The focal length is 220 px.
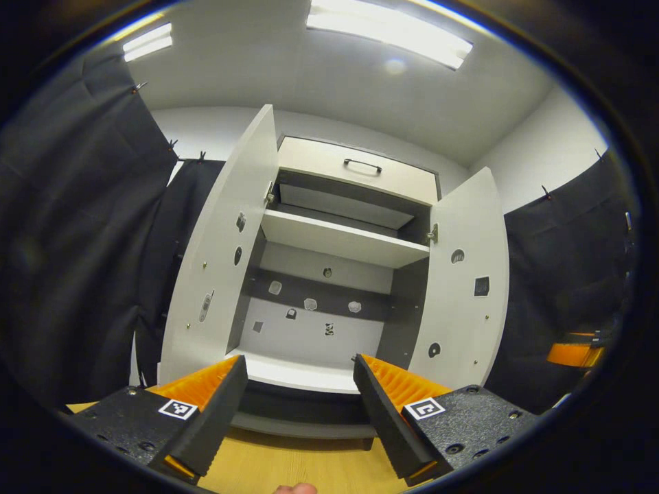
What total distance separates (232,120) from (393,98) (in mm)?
902

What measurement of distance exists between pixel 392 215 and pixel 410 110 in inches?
36.99

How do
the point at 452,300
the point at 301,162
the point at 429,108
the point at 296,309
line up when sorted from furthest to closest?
the point at 429,108
the point at 296,309
the point at 301,162
the point at 452,300

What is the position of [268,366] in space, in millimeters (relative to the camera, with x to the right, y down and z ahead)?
(-91, 215, 290)

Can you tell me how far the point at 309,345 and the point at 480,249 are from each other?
1.106 feet

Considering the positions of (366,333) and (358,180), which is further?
(366,333)

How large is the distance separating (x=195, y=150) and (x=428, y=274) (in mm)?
1236

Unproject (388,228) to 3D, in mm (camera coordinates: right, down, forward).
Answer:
(120, -42, 434)

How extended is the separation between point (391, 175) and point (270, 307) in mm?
328

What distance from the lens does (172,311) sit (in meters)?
0.105

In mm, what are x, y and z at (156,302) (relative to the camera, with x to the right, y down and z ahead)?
(-488, 181, 464)

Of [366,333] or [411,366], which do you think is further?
[366,333]

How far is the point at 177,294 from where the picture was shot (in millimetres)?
109

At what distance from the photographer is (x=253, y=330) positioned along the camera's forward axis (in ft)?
1.183

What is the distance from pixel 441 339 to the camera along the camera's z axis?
0.211 m

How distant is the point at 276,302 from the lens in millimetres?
379

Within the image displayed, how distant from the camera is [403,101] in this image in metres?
0.825

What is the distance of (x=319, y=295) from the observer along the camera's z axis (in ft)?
1.301

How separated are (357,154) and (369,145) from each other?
2.892 ft

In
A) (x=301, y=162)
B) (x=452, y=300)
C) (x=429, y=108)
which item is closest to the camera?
(x=452, y=300)

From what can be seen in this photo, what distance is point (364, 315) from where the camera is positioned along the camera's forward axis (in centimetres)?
40.3

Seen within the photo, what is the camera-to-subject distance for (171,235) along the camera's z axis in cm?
52.9

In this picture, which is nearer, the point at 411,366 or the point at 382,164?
the point at 411,366
